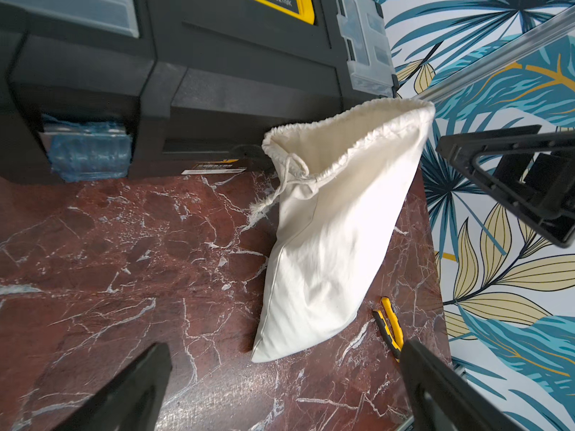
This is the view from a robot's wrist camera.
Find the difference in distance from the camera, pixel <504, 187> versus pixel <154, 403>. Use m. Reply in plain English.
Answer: Pixel <504, 187> is 0.080 m farther back.
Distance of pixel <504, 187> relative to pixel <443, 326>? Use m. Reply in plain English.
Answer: It's about 0.640 m.
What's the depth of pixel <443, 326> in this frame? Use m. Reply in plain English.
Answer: 0.659 m from the camera.
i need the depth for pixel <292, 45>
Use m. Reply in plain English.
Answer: It's about 0.206 m away.
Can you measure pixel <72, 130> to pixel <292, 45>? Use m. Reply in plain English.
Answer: About 0.173 m.
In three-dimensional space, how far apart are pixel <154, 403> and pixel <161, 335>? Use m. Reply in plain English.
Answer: 0.222 m
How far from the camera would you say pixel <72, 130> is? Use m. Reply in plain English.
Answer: The depth is 0.144 m.
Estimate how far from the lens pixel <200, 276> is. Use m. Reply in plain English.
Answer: 0.308 m, roughly.
